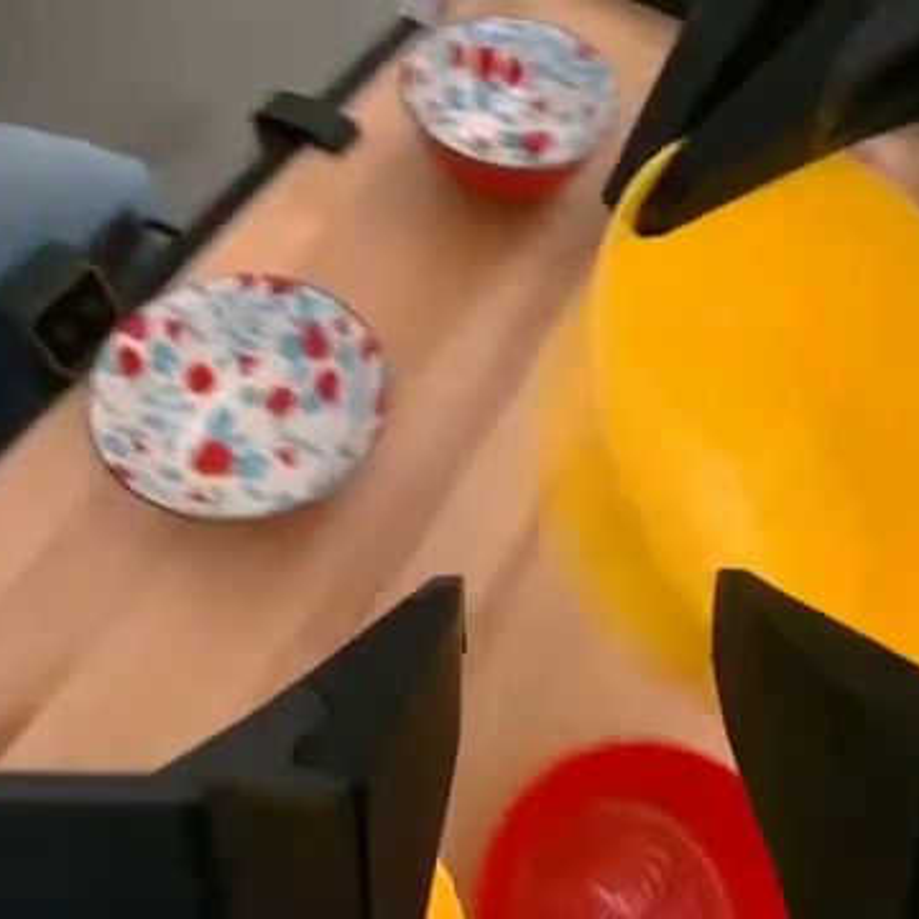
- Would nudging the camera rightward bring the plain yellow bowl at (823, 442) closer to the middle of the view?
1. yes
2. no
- 1.
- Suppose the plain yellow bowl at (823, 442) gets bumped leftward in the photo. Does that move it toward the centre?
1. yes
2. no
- 1.
